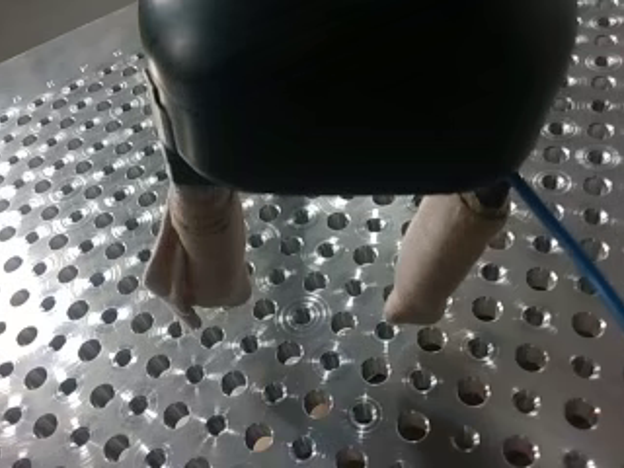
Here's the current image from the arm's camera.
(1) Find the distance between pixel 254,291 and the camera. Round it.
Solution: 21cm
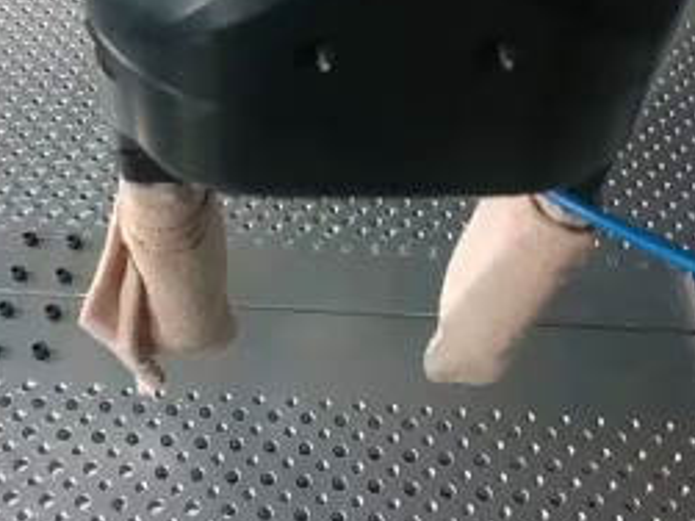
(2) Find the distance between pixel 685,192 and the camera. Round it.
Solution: 63cm
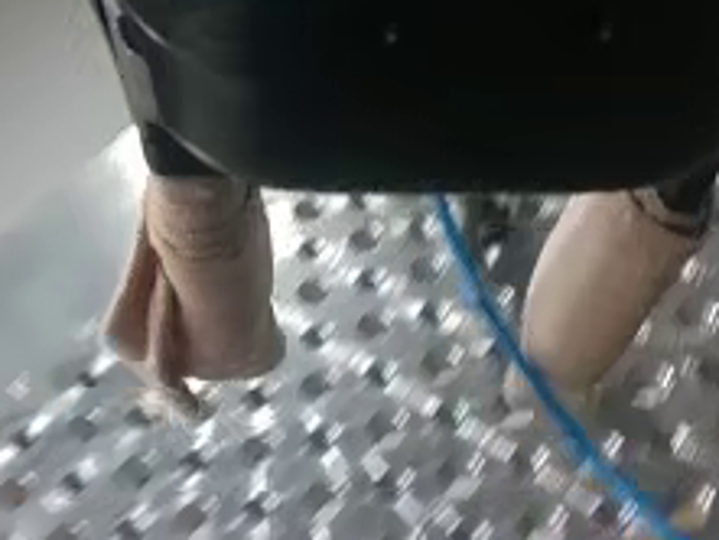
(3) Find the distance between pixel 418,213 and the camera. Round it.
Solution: 25cm
